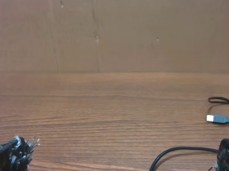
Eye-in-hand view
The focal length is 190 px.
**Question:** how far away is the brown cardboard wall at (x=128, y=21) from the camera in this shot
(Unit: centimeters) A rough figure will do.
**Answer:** 57 centimeters

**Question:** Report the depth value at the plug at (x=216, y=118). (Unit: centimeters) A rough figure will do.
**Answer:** 37 centimeters

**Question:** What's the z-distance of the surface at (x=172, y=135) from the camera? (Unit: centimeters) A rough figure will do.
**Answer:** 36 centimeters

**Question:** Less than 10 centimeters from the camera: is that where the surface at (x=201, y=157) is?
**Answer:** no

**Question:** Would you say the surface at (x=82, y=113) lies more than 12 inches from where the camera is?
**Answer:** yes

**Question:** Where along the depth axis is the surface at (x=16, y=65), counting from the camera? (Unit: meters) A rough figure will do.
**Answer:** 0.70 meters

